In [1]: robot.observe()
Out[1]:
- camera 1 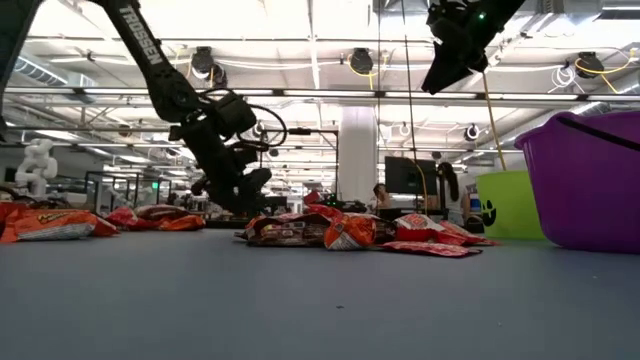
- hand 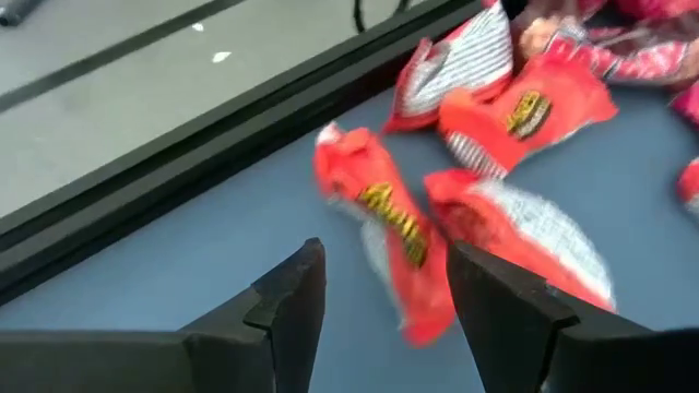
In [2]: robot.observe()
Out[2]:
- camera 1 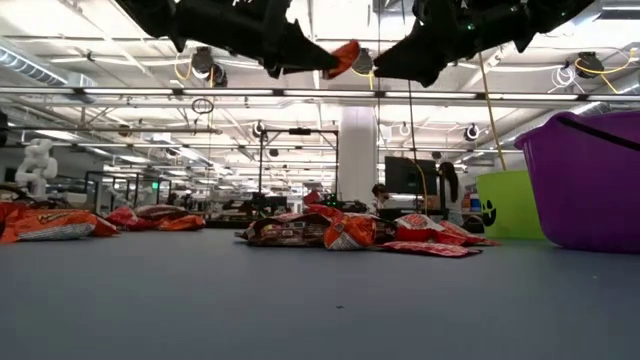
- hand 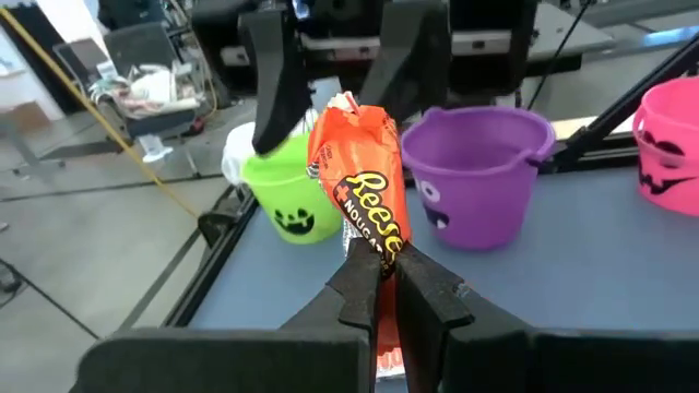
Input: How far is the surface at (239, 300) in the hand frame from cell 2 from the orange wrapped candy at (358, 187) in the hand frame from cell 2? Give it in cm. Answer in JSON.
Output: {"answer_cm": 39.3}
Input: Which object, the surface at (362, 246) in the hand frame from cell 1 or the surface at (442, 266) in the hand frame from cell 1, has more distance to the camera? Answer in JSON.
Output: {"answer": "surface at (362, 246) in the hand frame from cell 1"}
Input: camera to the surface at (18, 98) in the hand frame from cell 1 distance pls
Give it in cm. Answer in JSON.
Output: {"answer_cm": 116.1}
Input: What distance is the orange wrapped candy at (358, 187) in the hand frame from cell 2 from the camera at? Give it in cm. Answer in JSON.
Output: {"answer_cm": 10.1}
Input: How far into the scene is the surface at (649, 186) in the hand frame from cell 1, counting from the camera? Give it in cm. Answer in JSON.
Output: {"answer_cm": 14.7}
